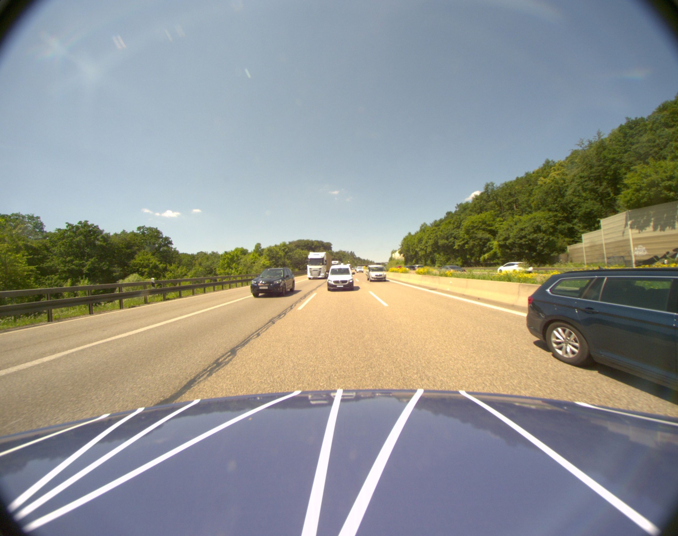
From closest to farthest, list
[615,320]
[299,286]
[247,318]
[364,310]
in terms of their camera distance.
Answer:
[615,320] < [247,318] < [364,310] < [299,286]

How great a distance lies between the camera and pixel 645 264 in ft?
68.8

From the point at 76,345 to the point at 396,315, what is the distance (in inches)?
340

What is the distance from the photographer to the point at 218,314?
932cm

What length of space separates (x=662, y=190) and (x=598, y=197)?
114ft

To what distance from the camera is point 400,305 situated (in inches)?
407

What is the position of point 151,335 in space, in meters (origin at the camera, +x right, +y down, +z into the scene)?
(-5.09, 1.75, 6.43)

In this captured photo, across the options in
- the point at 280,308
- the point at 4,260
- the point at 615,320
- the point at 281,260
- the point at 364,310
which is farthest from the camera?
the point at 281,260

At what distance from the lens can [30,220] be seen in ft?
189

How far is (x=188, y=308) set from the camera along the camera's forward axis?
35.9ft

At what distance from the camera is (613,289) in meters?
3.09

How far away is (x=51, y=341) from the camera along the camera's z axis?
20.1ft

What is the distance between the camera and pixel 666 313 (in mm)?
2519

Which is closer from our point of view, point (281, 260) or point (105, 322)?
point (105, 322)

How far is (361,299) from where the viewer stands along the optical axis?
12.7m

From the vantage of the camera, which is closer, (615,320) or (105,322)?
(615,320)

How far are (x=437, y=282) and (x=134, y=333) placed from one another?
15.2 meters

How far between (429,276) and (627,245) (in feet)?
66.9

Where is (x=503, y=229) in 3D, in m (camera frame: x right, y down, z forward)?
(28.18, -7.01, 41.14)

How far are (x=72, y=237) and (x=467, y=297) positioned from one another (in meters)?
69.1

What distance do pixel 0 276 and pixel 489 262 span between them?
2345 inches

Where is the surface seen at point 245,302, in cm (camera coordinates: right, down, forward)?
(-495, 167, 1239)

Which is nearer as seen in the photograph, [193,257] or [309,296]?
[309,296]
